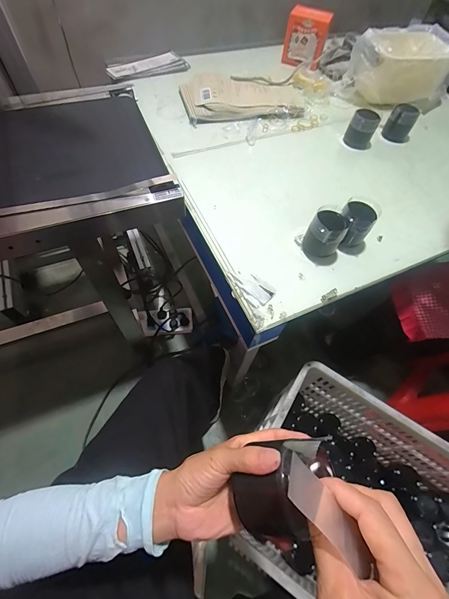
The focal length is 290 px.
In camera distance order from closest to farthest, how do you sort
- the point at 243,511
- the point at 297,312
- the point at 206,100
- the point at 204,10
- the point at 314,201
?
the point at 243,511 → the point at 297,312 → the point at 314,201 → the point at 206,100 → the point at 204,10

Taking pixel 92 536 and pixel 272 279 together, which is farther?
pixel 272 279

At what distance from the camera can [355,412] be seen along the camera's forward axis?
781 mm

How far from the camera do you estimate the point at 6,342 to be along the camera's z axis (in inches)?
35.77

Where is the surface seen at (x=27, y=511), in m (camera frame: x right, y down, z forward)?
(-0.185, 0.199, 0.272)

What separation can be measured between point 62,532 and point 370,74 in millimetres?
1086

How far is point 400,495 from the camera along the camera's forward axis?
80.6cm

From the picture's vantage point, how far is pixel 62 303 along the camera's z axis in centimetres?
113.0

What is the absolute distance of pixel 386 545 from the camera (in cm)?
15.7

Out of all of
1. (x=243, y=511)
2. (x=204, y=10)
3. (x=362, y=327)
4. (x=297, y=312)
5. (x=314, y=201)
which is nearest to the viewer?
(x=243, y=511)

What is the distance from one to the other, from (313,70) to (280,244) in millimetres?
682

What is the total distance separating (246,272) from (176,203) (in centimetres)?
17.7

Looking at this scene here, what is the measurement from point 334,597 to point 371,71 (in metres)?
1.02

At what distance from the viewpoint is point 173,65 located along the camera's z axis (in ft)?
2.78

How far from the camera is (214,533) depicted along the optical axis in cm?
24.1

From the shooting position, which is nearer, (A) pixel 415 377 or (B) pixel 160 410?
(B) pixel 160 410

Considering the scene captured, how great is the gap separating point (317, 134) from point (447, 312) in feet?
1.81

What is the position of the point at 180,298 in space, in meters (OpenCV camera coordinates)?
(-0.173, -0.004, 1.130)

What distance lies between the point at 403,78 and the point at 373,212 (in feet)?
1.73

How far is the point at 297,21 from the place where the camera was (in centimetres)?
82.0

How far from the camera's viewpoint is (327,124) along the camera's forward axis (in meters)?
0.79

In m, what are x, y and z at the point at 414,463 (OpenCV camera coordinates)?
(0.517, 0.446, 0.789)

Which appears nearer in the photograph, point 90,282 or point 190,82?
point 190,82
